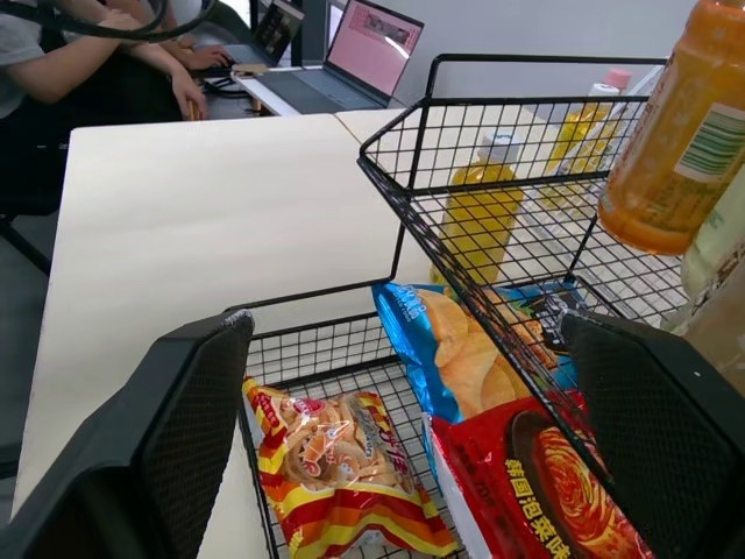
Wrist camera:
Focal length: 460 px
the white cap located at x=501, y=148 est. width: 3.1 centimetres.
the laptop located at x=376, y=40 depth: 119.0 centimetres.
